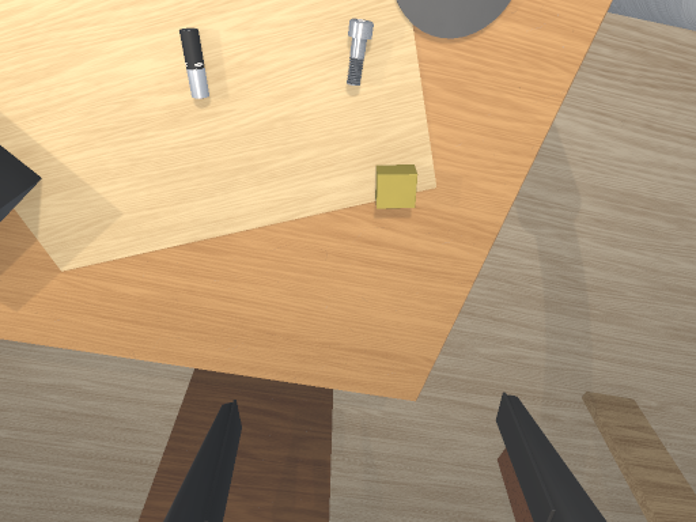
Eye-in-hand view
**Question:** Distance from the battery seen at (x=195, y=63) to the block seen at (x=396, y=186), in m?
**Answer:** 0.19 meters.

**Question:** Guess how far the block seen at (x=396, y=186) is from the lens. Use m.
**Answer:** 0.40 meters.

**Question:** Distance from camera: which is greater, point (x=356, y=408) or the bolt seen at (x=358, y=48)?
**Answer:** Point (x=356, y=408).

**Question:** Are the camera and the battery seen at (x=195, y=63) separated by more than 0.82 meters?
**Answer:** Nope.

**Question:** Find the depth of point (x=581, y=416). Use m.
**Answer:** 2.09 meters.

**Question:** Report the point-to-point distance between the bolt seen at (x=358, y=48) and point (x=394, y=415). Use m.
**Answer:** 1.96 meters.

